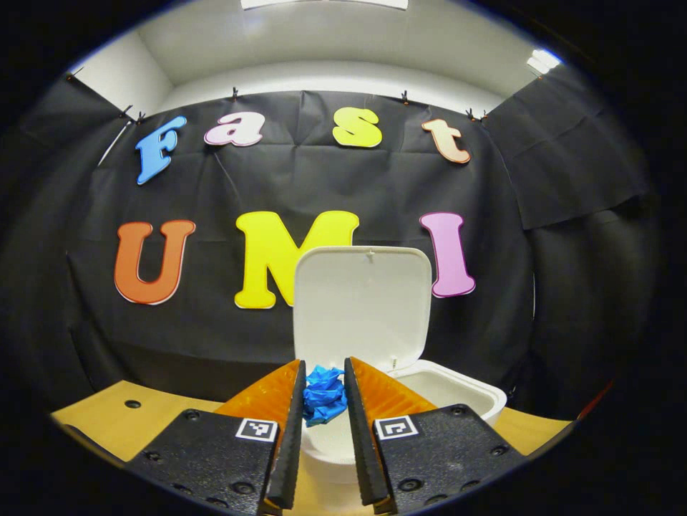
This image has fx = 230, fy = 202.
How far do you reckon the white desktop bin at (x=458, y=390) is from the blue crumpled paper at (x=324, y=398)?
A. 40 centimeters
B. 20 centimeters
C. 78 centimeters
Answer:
B
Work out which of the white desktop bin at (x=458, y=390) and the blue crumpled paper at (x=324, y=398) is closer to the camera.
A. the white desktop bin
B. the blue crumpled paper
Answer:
B
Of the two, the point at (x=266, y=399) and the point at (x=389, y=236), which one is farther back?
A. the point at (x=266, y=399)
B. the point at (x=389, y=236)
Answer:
B
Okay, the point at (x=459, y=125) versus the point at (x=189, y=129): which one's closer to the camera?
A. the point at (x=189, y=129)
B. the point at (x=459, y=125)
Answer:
A
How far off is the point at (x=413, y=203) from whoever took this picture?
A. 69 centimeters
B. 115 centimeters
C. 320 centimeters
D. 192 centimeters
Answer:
A
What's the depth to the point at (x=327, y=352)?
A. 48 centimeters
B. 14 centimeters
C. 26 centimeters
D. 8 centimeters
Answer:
C
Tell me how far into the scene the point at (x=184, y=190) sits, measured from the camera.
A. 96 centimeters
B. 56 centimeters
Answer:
B
